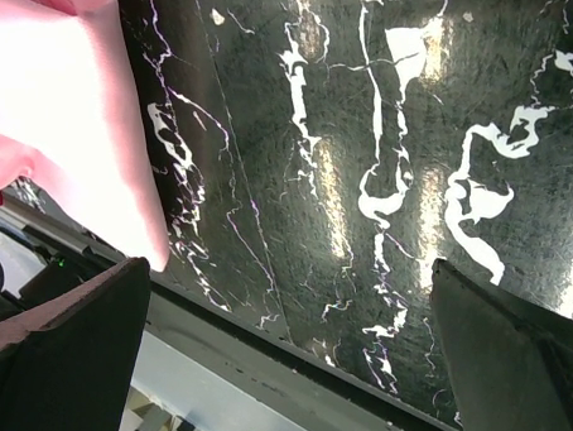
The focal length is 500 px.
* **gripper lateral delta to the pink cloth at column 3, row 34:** Left: 0.121 metres.
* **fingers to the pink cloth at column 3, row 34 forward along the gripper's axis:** 0.109 metres.
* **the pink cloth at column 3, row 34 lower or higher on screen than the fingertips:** Higher.
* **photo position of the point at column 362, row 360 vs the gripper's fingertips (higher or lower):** Lower.
